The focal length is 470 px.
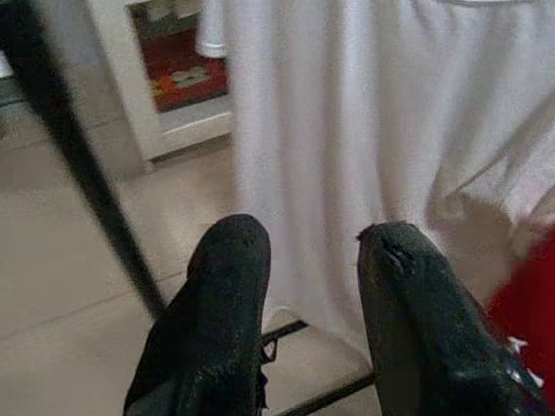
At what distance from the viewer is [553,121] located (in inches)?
13.28

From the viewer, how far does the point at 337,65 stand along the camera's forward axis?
38.6 cm

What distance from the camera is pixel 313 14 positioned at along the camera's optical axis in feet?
1.222

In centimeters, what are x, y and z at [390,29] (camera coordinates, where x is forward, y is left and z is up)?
(34.9, -8.5, 13.4)

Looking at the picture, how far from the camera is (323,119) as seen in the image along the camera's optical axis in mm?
433

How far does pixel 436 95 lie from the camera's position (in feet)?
1.227

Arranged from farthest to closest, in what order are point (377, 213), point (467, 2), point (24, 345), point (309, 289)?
point (24, 345)
point (309, 289)
point (377, 213)
point (467, 2)

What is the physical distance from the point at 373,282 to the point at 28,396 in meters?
0.881

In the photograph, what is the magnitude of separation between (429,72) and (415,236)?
1.028ft

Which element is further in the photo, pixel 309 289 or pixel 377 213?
pixel 309 289

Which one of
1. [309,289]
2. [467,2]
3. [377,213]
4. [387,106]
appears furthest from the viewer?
[309,289]

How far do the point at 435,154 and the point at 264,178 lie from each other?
0.639 ft

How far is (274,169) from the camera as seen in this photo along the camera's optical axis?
52.1 centimetres

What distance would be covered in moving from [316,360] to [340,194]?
0.431 metres

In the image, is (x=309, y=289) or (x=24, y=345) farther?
(x=24, y=345)

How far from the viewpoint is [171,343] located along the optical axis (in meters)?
0.065

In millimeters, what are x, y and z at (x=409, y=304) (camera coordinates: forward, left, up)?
(69, -20, -15)

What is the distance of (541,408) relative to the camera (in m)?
0.059

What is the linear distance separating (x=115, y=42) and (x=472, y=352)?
0.926m

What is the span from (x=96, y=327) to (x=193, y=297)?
84.9 cm

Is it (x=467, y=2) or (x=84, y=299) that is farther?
(x=84, y=299)

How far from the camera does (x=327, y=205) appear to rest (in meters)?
0.517

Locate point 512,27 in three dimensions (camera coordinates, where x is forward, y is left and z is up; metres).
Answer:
(0.316, -0.161, 0.124)
